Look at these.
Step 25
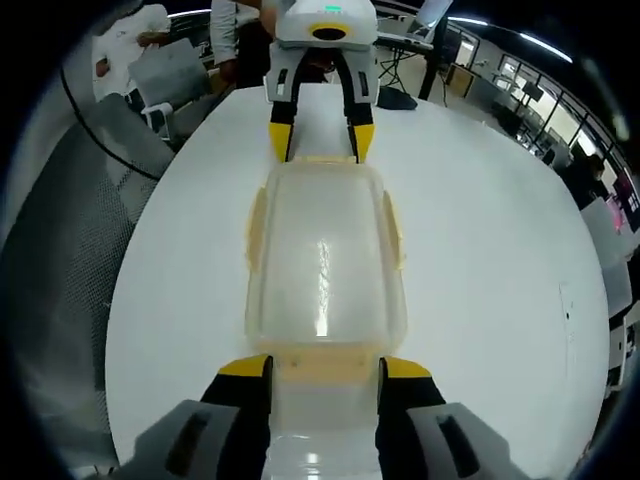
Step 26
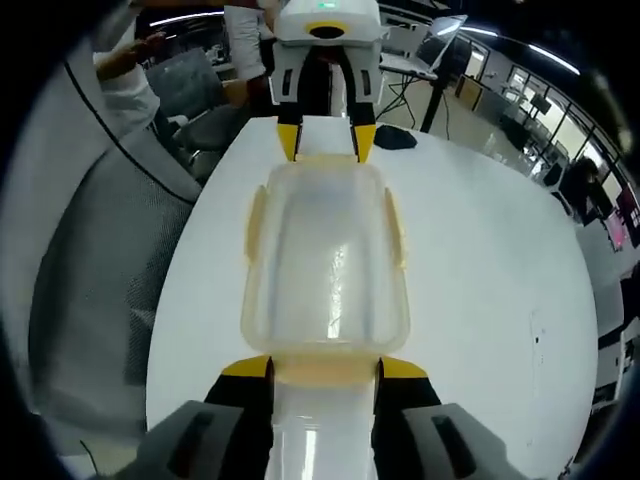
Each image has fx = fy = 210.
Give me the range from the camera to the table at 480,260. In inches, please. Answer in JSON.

{"result_in": 10.2}

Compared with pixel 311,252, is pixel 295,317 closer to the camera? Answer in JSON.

{"result": true}

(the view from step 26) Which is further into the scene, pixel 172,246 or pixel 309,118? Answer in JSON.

{"result": "pixel 309,118"}

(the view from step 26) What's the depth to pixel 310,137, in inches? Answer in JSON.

{"result_in": 14.9}

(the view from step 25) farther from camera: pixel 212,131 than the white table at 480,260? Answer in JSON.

{"result": true}

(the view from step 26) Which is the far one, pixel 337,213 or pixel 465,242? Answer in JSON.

{"result": "pixel 465,242"}

